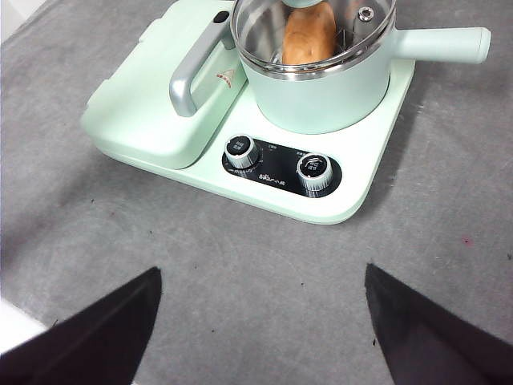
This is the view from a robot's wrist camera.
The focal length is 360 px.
Would the lid near [259, 20] be too far away for the gripper fingertips to reach if they can move at most 10 centimeters in a straight line? (yes/no)
yes
Quick one: left or right to line the gripper up with the orange-brown potato near [310, 30]?
right
Should the gripper go down or up in the frame to widen its gap from the orange-brown potato near [310, 30]?
down
